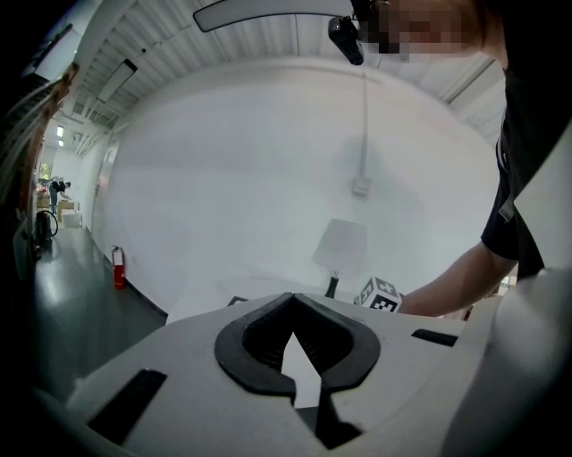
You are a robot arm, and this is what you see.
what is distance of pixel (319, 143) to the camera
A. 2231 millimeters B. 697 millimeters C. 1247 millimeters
B. 697 millimeters
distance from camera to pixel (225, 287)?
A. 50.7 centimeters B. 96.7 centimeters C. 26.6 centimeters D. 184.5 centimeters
A. 50.7 centimeters
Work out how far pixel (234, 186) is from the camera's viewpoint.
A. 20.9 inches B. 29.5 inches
B. 29.5 inches
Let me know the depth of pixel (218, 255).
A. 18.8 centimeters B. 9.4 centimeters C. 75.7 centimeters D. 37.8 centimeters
C. 75.7 centimeters
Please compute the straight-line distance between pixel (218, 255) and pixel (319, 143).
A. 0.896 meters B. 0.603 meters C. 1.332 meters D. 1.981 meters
A. 0.896 meters
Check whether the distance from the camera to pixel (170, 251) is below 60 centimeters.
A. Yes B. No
B. No
